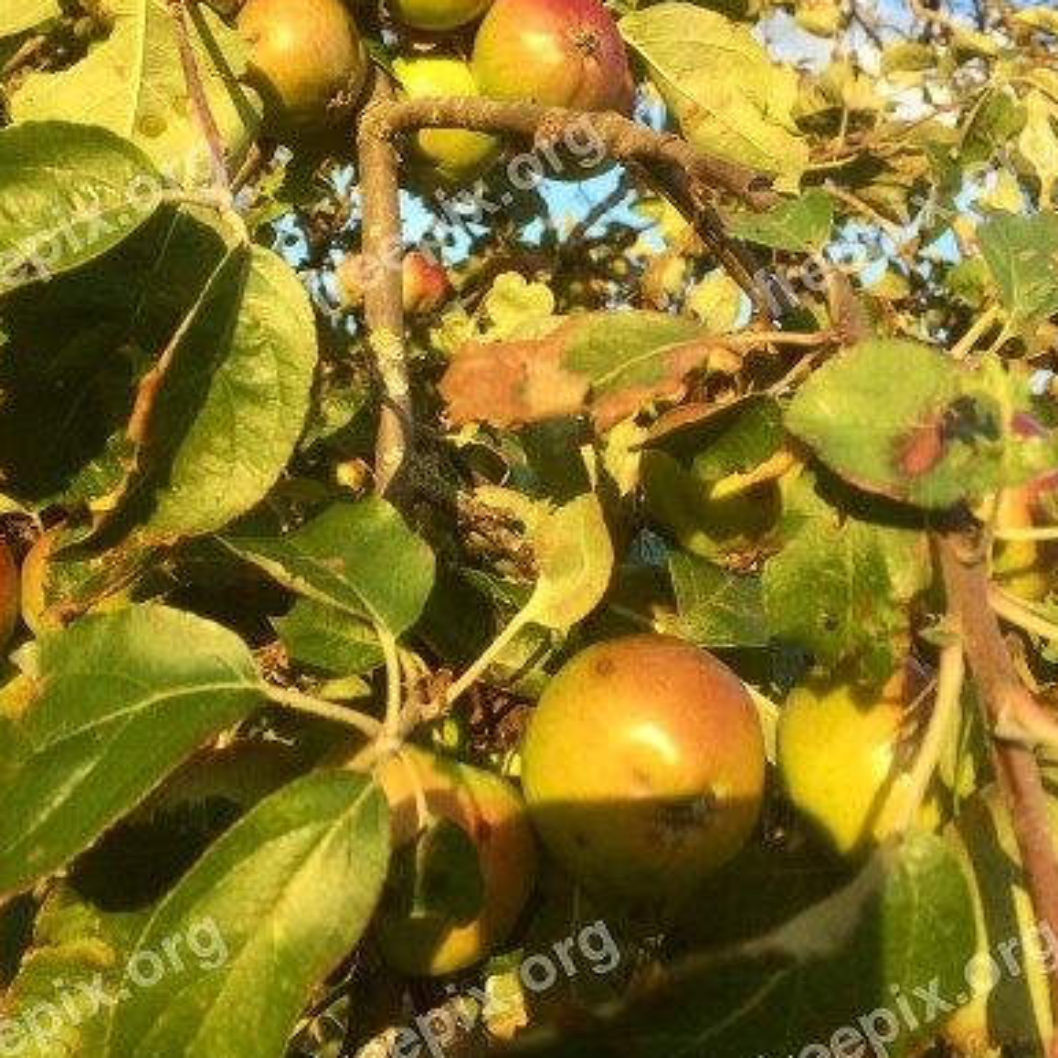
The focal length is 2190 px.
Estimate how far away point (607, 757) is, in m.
0.492
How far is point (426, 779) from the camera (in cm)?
48.6
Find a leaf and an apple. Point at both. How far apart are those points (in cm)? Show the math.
Leaf: pixel (264, 938), depth ≈ 42.2 cm
Apple: pixel (642, 768), depth ≈ 48.1 cm
Offset in the image plane ≈ 7.9 cm
Depth offset = 48.1 − 42.2 = 5.9 cm
Total distance = √(offset in the image plane² + depth offset²) = √(7.9² + 5.9²) = 9.9 cm
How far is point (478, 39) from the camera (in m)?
0.664
